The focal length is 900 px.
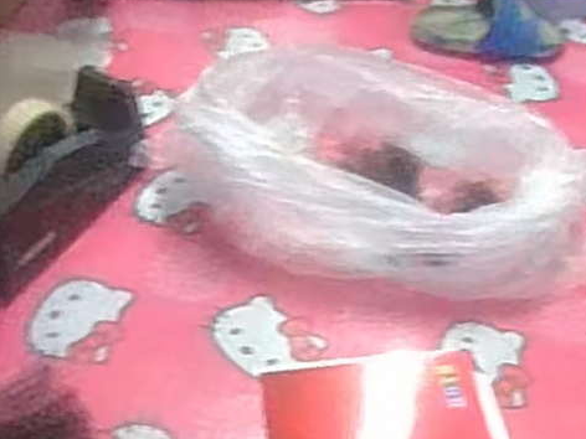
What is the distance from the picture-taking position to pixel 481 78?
1.005m

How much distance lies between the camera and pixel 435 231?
2.399ft

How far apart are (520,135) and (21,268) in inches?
17.69

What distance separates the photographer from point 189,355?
0.707 metres

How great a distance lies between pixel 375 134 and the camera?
2.865 feet

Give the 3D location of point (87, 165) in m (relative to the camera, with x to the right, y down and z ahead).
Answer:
(-0.175, -0.047, 0.774)

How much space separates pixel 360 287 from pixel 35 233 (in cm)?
27.2

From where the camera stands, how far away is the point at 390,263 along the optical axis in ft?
2.471

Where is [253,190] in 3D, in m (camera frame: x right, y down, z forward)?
(-0.031, -0.024, 0.729)

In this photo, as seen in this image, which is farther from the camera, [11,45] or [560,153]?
[11,45]

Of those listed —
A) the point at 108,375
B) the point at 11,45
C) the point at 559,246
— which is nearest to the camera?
the point at 108,375

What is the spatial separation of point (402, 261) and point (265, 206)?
0.125m

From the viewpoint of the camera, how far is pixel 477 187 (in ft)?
2.737

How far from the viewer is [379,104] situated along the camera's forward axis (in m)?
0.868

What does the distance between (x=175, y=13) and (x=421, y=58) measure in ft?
0.977

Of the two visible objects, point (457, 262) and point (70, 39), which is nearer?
point (457, 262)

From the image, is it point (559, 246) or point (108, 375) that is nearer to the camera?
point (108, 375)

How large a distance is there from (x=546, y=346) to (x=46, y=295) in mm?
406

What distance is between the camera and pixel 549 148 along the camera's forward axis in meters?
0.792

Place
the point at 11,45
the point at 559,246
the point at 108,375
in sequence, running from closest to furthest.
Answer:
the point at 108,375 → the point at 559,246 → the point at 11,45

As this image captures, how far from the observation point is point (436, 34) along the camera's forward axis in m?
1.016

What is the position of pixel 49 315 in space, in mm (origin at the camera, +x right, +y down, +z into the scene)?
(-192, 75, 723)

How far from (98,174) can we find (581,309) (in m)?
0.430
